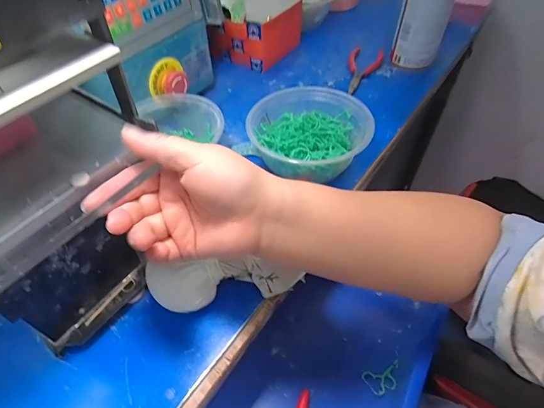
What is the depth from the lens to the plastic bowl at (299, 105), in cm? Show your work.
Opposite edges: (233, 147), (366, 147)
Actual size across the view ~ 15.7 cm
Size in the image = 366 - 233 = 133 px
Focal length ~ 350 px
Distance = focal length * actual size / size in the image = 350 * 15.7 / 133 = 41.3 cm
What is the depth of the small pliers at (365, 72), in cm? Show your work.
Opposite edges: (384, 53), (347, 91)
Actual size across the view ~ 8.2 cm
Size in the image = sqrt((384 - 347)**2 + (91 - 53)**2) = 53 px
Distance = focal length * actual size / size in the image = 350 * 8.2 / 53 = 54.2 cm
